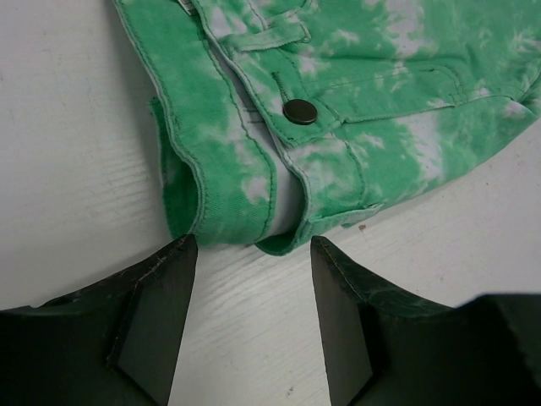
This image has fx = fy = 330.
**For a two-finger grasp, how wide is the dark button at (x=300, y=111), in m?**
0.019 m

